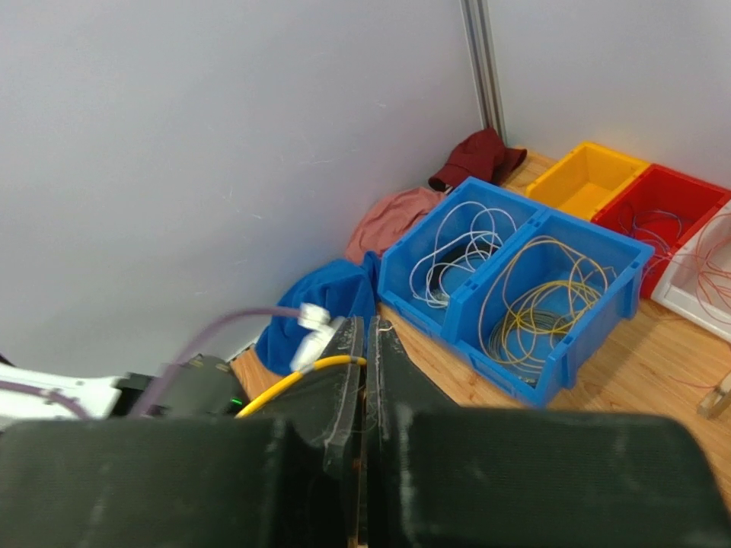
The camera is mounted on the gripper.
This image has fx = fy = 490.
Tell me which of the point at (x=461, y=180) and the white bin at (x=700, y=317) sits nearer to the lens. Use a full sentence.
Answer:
Comparing the point at (x=461, y=180) with the white bin at (x=700, y=317), the nearer to the camera is the white bin at (x=700, y=317).
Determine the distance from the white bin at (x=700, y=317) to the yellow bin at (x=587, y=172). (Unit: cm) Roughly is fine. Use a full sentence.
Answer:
The vector from the white bin at (x=700, y=317) to the yellow bin at (x=587, y=172) has a length of 33 centimeters.
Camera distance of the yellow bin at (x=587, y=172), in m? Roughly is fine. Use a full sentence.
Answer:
The yellow bin at (x=587, y=172) has a depth from the camera of 0.84 meters.
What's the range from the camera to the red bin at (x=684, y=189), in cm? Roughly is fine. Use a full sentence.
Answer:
From the lens, the red bin at (x=684, y=189) is about 71 centimeters away.
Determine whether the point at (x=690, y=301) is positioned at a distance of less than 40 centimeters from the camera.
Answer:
Nope.
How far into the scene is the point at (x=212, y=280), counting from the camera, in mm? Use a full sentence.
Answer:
From where the picture was taken, the point at (x=212, y=280) is about 838 millimeters away.
